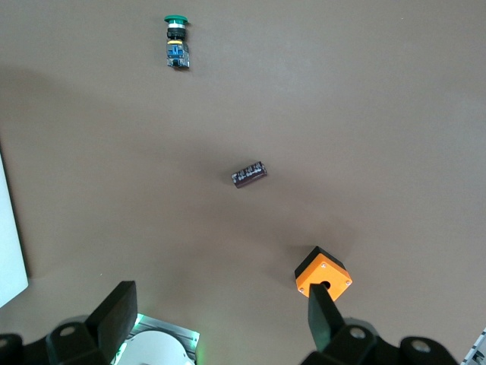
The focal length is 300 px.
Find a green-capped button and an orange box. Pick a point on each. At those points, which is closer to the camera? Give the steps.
Green-capped button: pixel (177, 42), depth ~ 47.9 cm
Orange box: pixel (322, 274), depth ~ 54.4 cm
Compare the depths: 47.9 < 54.4
Closer: green-capped button
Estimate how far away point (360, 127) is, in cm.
53.2
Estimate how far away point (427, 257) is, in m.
0.59
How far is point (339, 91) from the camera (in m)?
0.52
